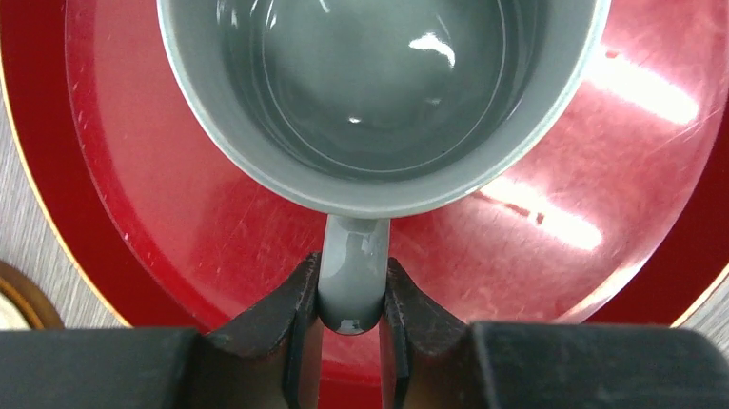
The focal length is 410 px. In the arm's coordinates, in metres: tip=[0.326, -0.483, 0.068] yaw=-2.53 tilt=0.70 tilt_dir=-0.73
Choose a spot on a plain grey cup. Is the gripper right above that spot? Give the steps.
Plain grey cup: pixel (374, 91)
Where the gripper would land: (348, 263)
Offset right in the image ≈ 0.008 m
Offset up in the image ≈ 0.060 m
Image right, in the arm's axes = (cos(yaw), sin(yaw)) = (cos(-2.53), sin(-2.53)) = (-0.819, -0.574)
Image up, in the arm's axes = (-sin(yaw), cos(yaw)) = (0.574, -0.819)
Move = offset right * image right + offset up * image up = 0.008 * (-0.819, -0.574) + 0.060 * (0.574, -0.819) = (0.028, -0.054) m
New position = tip + move = (0.326, -0.483) + (0.028, -0.054) = (0.354, -0.537) m
Distance to move = sqrt(0.028^2 + (-0.054)^2) = 0.061 m
Lined up (within 0.02 m)? 0.061 >= 0.02, so no
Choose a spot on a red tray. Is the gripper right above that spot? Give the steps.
Red tray: pixel (183, 240)
Where the gripper would land: (348, 263)
Offset right in the image ≈ -0.094 m
Offset up in the image ≈ -0.007 m, after correcting for the viewing angle (in raw pixels, the point is above the landing spot)
Image right, in the arm's axes = (cos(yaw), sin(yaw)) = (cos(-2.53), sin(-2.53)) = (-0.819, -0.574)
Image up, in the arm's axes = (-sin(yaw), cos(yaw)) = (0.574, -0.819)
Move = offset right * image right + offset up * image up = -0.094 * (-0.819, -0.574) + (-0.007) * (0.574, -0.819) = (0.073, 0.060) m
New position = tip + move = (0.326, -0.483) + (0.073, 0.060) = (0.399, -0.423) m
Distance to move = sqrt(0.073^2 + 0.060^2) = 0.094 m
Lined up (within 0.02 m)? 0.094 >= 0.02, so no
